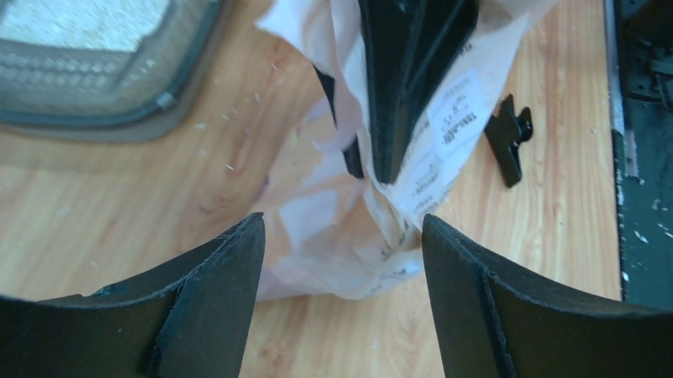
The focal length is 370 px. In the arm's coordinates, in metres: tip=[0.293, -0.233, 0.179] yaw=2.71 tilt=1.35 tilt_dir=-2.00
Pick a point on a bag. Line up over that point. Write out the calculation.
Bag: pixel (343, 221)
Spot straight below the gripper: (343, 247)
Gap right in the picture ≈ 0.000 m
Gap up in the picture ≈ 0.011 m
Picture right, in the arm's axes = (cos(yaw), sin(yaw)) = (cos(2.71), sin(2.71)) = (-0.908, 0.418)
Picture up, in the arm's axes = (-sin(yaw), cos(yaw)) = (-0.418, -0.908)
Move = gap right × picture right + gap up × picture up = 0.000 × (-0.908, 0.418) + 0.011 × (-0.418, -0.908) = (-0.005, -0.010) m
Goal = tip + move = (0.293, -0.233) + (-0.005, -0.010) = (0.288, -0.243) m
Distance to move = √((-0.005)² + (-0.010)²) = 0.011 m
Lined up already (within 0.02 m)? 0.011 < 0.02, so yes
